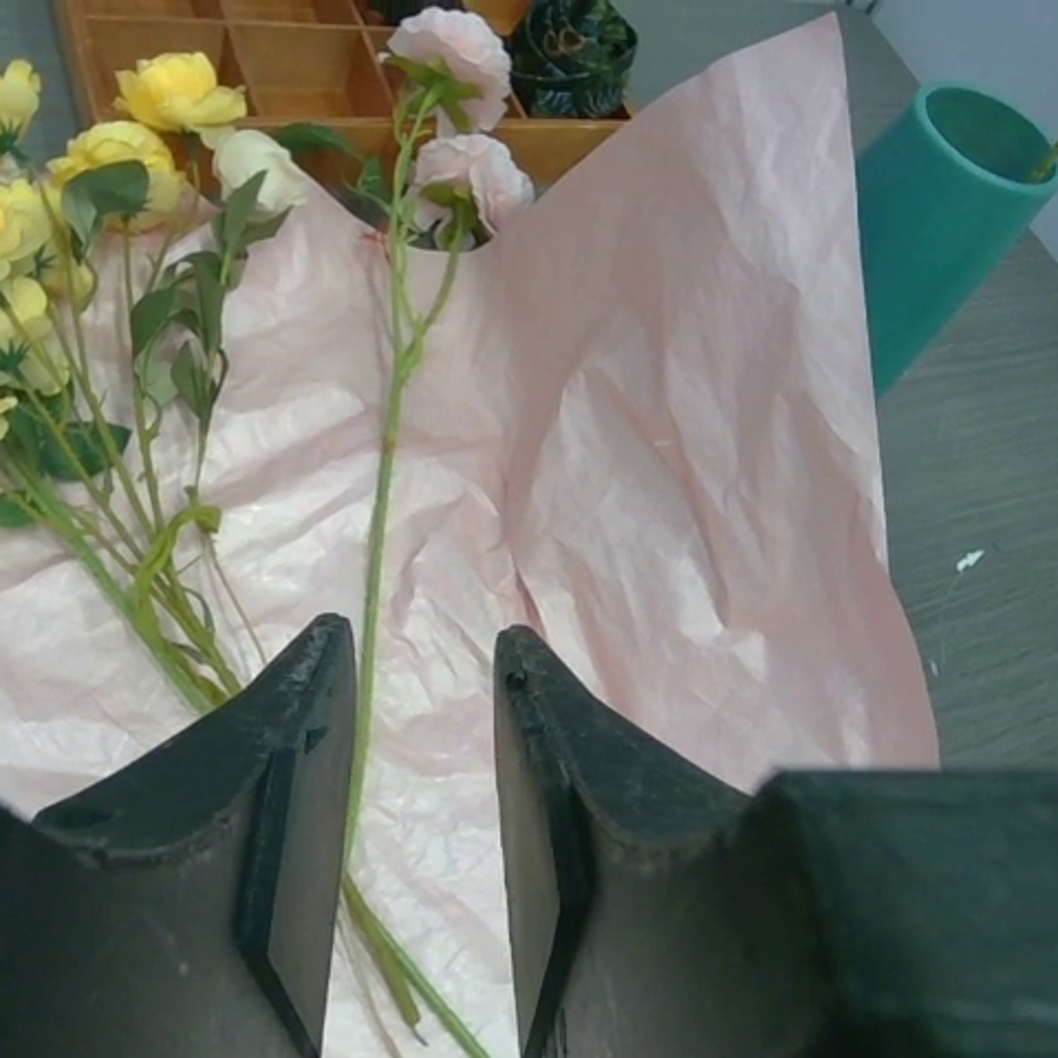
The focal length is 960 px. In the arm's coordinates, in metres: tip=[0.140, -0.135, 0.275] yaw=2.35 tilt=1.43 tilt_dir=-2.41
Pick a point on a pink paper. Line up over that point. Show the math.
Pink paper: pixel (638, 483)
Going straight down, the gripper lands at: (232, 928)
Offset right in the image ≈ 0.149 m
Offset up in the image ≈ 0.176 m
Image right, in the arm's axes = (cos(yaw), sin(yaw)) = (cos(2.35), sin(2.35)) = (-0.703, 0.711)
Image up, in the arm's axes = (-sin(yaw), cos(yaw)) = (-0.711, -0.703)
Move = offset right × image right + offset up × image up = 0.149 × (-0.703, 0.711) + 0.176 × (-0.711, -0.703) = (-0.230, -0.018) m
New position = tip + move = (0.140, -0.135) + (-0.230, -0.018) = (-0.090, -0.153) m
Distance to move = √((-0.230)² + (-0.018)²) = 0.231 m
Already lined up (within 0.02 m)? 0.231 ≥ 0.02, so no
